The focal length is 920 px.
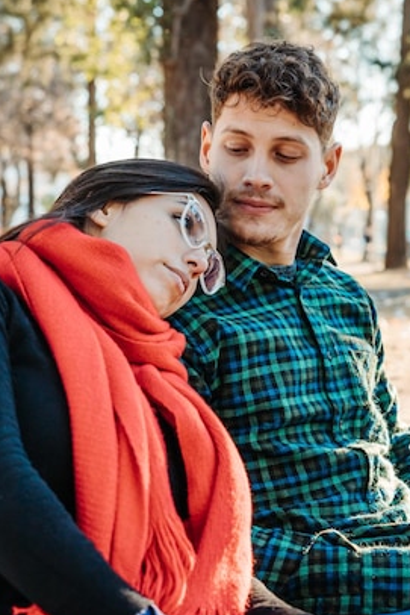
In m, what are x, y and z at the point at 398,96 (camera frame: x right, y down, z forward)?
(4.60, -5.01, 21.97)

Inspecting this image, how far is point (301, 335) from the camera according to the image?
264cm

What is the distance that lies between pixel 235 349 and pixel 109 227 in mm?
554

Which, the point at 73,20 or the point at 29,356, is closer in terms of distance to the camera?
the point at 29,356

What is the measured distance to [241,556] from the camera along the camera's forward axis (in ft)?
6.00

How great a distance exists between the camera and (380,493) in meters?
2.55

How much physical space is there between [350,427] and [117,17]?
13.1 meters

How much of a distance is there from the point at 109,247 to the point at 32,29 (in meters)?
26.2

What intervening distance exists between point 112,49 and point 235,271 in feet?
55.1

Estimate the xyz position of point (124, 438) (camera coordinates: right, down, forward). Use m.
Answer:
(-0.15, 0.25, 1.74)

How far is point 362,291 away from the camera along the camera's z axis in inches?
116

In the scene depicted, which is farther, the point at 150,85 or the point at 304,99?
the point at 150,85

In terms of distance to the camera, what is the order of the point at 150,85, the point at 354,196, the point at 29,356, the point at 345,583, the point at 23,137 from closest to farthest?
1. the point at 29,356
2. the point at 345,583
3. the point at 150,85
4. the point at 23,137
5. the point at 354,196

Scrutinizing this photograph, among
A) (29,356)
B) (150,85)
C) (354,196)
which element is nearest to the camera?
(29,356)

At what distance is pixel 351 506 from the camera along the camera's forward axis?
2438 mm

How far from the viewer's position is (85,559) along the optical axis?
61.0 inches

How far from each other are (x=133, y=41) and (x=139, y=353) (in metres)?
13.5

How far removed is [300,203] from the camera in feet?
9.03

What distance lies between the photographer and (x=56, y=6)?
23238 millimetres

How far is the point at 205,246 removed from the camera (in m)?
2.23

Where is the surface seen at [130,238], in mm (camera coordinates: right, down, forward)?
(-168, -156, 2097)

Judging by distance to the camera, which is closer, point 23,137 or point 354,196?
point 23,137

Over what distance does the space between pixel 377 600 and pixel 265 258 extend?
1064mm
